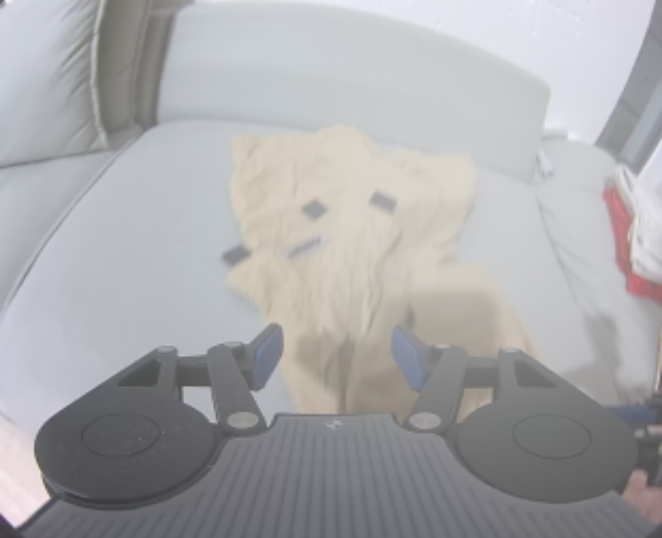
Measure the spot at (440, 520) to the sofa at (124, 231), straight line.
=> approx. 40.4 cm
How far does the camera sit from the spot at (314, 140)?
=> approx. 51.3 cm
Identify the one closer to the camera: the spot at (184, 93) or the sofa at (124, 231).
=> the sofa at (124, 231)
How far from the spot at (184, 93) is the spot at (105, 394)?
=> approx. 64.1 cm
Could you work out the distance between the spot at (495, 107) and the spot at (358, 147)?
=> approx. 32.5 cm
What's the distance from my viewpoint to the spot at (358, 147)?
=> approx. 48.1 cm
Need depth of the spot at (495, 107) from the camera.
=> approx. 51.4 cm
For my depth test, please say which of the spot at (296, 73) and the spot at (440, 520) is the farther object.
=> the spot at (296, 73)
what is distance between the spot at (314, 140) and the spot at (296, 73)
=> approx. 14.7 cm
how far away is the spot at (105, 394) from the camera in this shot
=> approx. 6.0 cm
